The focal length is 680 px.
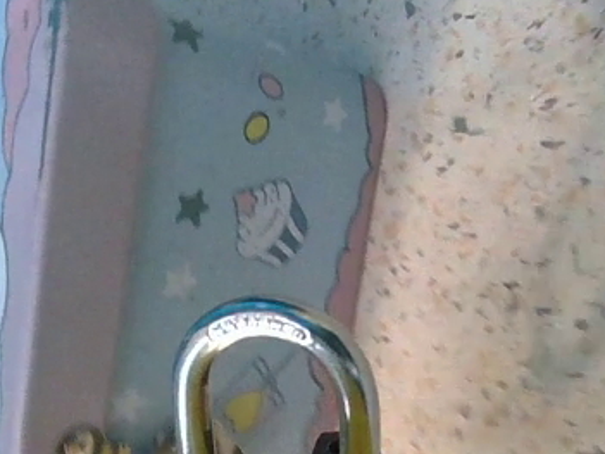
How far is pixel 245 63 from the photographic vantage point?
12.7 cm

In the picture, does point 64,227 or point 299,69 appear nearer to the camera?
point 64,227

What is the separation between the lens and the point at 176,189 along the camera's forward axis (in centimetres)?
11.9

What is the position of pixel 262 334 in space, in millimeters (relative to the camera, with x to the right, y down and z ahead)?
(-5, 13, 85)

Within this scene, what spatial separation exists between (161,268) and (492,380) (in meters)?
0.066

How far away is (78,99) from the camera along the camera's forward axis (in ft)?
0.348

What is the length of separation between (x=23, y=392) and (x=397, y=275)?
0.078m

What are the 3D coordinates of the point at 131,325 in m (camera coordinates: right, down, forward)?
(-0.029, 0.017, 0.116)

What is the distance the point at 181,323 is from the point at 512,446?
0.066m

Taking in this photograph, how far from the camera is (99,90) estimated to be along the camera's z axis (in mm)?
108

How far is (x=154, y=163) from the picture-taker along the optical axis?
11.6 cm

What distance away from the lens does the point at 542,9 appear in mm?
127

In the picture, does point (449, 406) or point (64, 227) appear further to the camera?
point (449, 406)

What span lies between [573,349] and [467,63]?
6.1 cm

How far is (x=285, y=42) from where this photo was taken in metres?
0.182

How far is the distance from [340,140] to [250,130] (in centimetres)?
2.4

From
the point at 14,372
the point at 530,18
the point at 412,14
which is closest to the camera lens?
the point at 14,372

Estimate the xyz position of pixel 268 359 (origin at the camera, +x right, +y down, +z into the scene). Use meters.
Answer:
(-0.007, 0.027, 0.138)

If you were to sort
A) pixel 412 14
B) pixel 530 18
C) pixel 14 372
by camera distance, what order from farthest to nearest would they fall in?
1. pixel 412 14
2. pixel 530 18
3. pixel 14 372

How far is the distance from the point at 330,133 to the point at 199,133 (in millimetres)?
32

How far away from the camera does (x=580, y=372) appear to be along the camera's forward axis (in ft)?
0.373

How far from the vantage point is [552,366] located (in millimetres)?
118

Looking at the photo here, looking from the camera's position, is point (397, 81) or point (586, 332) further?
point (397, 81)
